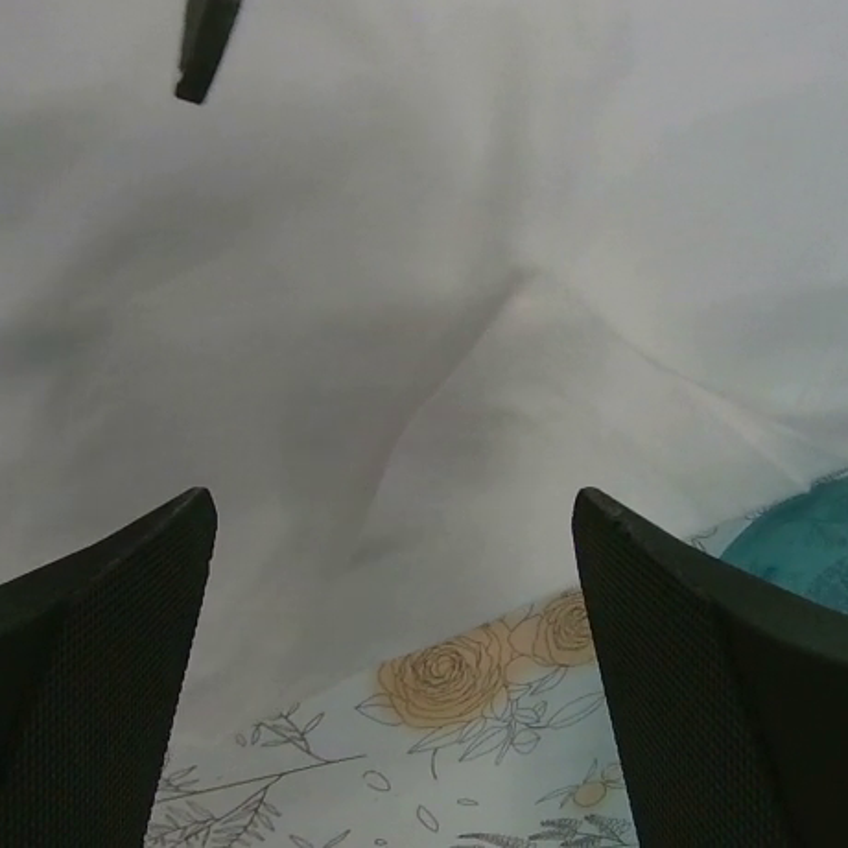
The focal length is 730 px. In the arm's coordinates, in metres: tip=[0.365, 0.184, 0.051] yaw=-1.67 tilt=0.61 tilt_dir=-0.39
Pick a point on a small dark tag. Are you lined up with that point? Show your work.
Small dark tag: pixel (211, 28)
Where the gripper would land if lowered straight down: (365, 448)
Error right in the picture ≈ -0.031 m
Error up in the picture ≈ 0.094 m
Picture right, in the arm's axes = (cos(yaw), sin(yaw)) = (cos(-1.67), sin(-1.67)) = (-0.099, -0.995)
Picture up, in the arm's axes = (-sin(yaw), cos(yaw)) = (0.995, -0.099)
Move = error right · picture right + error up · picture up = -0.031 · (-0.099, -0.995) + 0.094 · (0.995, -0.099) = (0.097, 0.022) m
New position = tip + move = (0.365, 0.184) + (0.097, 0.022) = (0.462, 0.206) m
Length of the move = √(0.097² + 0.022²) = 0.099 m
Lined up (within 0.02 m)? 0.099 ≥ 0.02, so no
